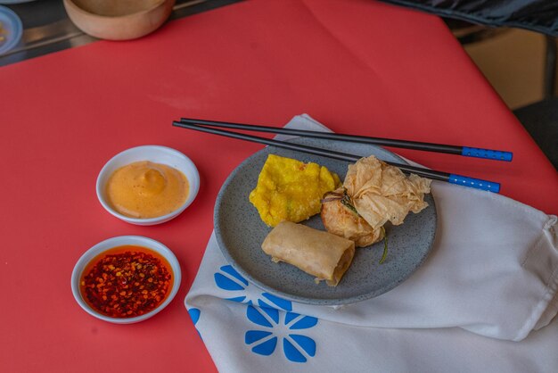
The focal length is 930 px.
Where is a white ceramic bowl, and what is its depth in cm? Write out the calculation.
Location: (117, 244)
Endpoints: (71, 283), (178, 264)
Span in the image = √((178 - 71)² + (283 - 264)²) = 109 px
True span ≈ 7.6 cm
Distance = focal length × true span / span in the image = 930 × 7.6 / 109 = 64.8 cm
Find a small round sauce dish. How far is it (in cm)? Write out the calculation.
Location: (126, 279)
Endpoints: (71, 288), (179, 270)
Span in the image = √((179 - 71)² + (288 - 270)²) = 109 px
True span ≈ 7.5 cm
Distance = focal length × true span / span in the image = 930 × 7.5 / 109 = 64.0 cm
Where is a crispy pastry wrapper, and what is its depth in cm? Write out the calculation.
Location: (310, 251)
Endpoints: (266, 236), (349, 264)
Span in the image = √((349 - 266)² + (264 - 236)²) = 88 px
True span ≈ 5.8 cm
Distance = focal length × true span / span in the image = 930 × 5.8 / 88 = 61.3 cm
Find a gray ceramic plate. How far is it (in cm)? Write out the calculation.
Location: (296, 281)
Endpoints: (214, 217), (424, 258)
Span in the image = √((424 - 214)² + (258 - 217)²) = 214 px
True span ≈ 14.7 cm
Distance = focal length × true span / span in the image = 930 × 14.7 / 214 = 63.9 cm
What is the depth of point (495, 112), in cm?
75.3
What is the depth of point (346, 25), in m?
0.83
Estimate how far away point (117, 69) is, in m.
0.79
